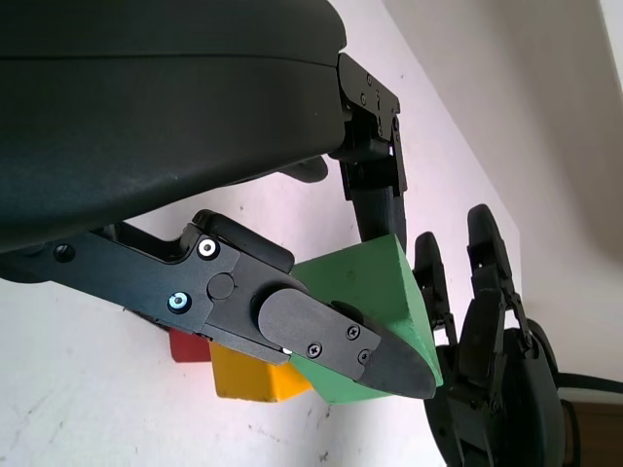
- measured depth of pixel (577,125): 55.4 centimetres.
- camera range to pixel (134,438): 20.2 centimetres.
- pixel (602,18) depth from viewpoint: 42.3 centimetres.
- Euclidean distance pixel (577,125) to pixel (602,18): 16.9 centimetres.
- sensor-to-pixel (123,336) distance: 20.4 centimetres.
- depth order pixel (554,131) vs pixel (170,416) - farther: Pixel (554,131).
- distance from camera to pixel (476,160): 63.4 centimetres.
